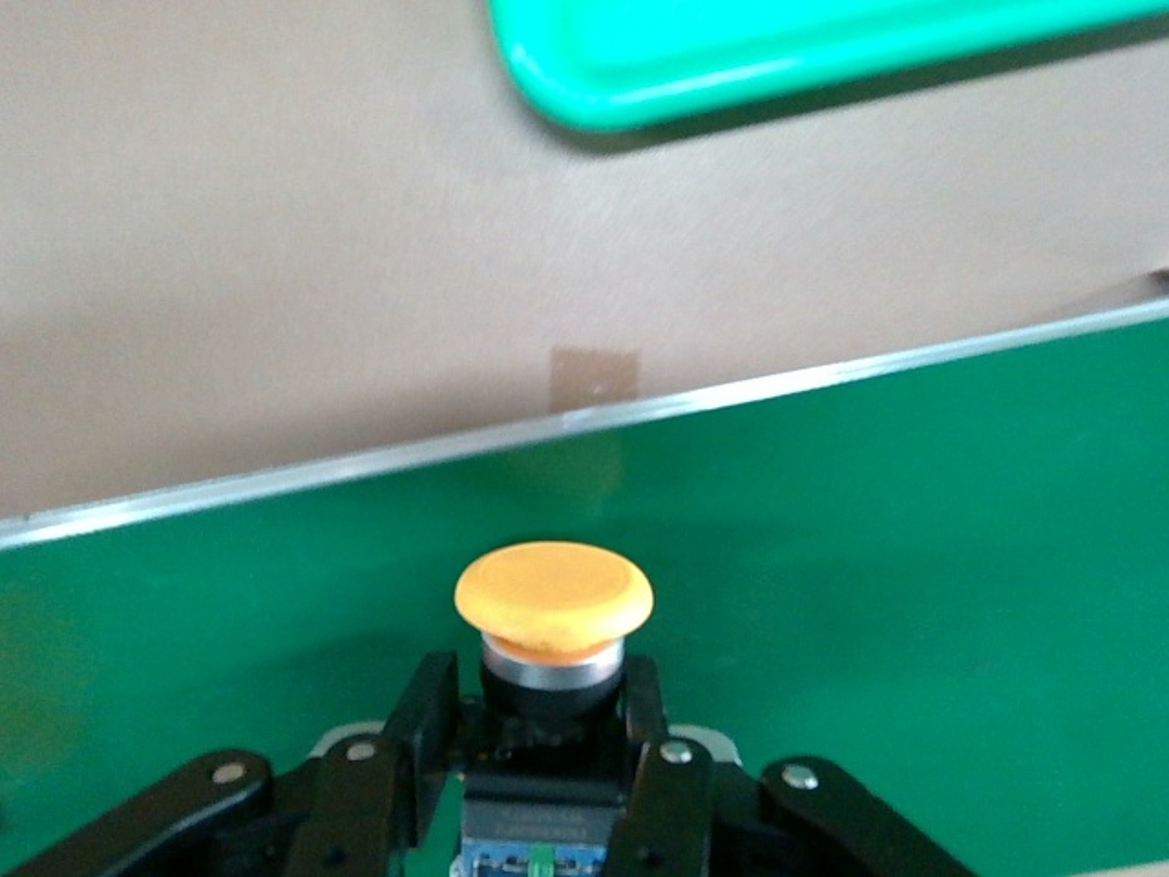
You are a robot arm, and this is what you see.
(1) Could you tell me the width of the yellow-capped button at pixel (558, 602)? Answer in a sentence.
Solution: I'd estimate 38mm.
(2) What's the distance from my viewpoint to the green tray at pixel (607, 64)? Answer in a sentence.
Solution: It's about 211mm away.
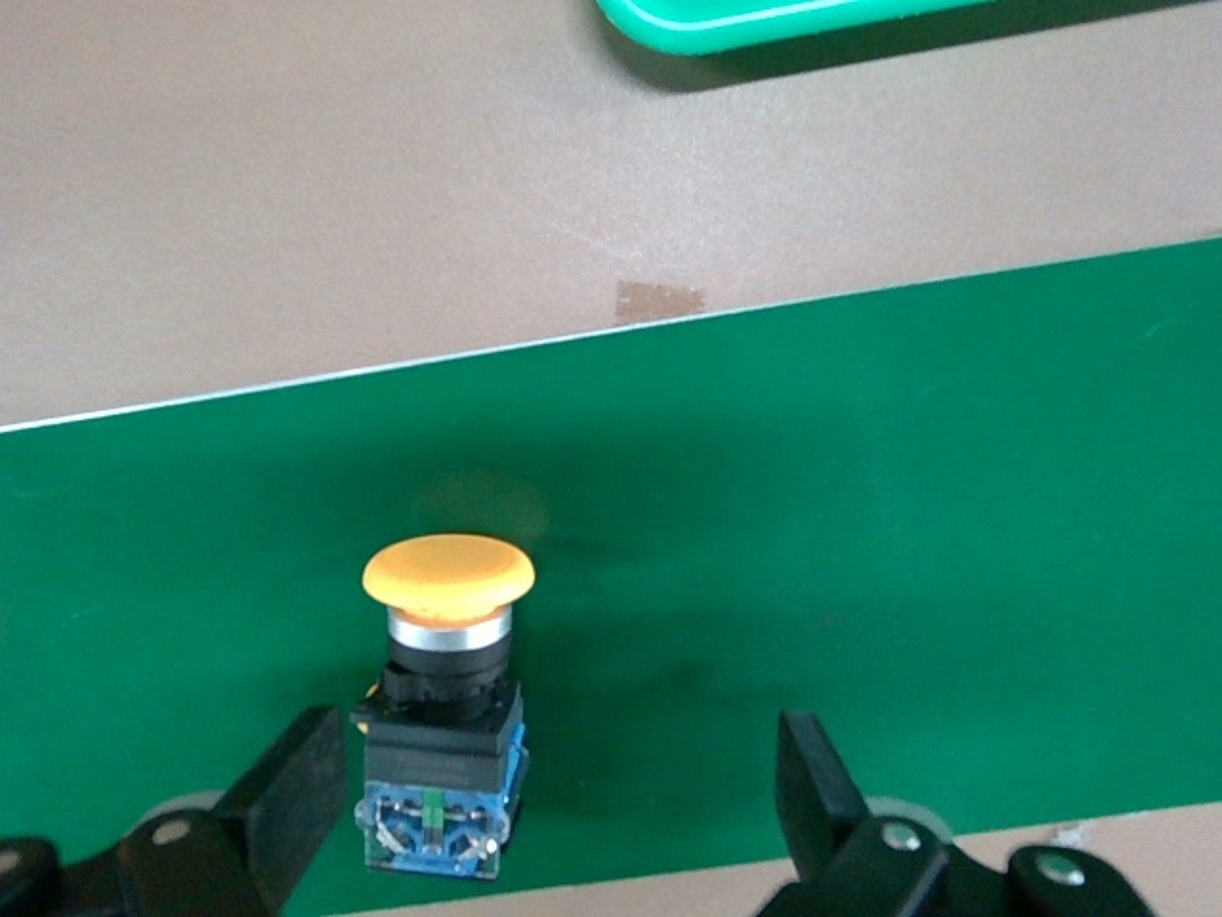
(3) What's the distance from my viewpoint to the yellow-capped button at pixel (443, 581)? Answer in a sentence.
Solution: It's about 164mm away.
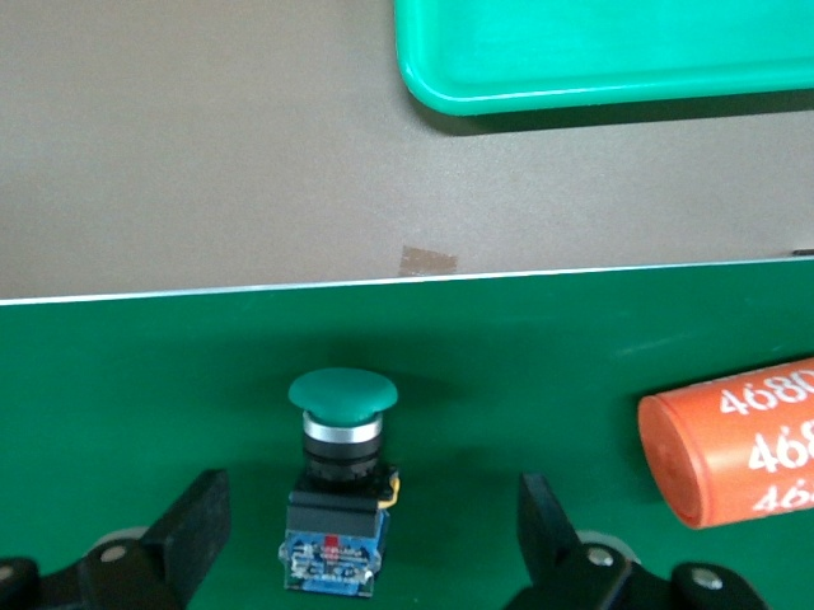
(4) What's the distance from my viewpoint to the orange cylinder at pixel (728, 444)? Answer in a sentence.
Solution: It's about 162mm away.
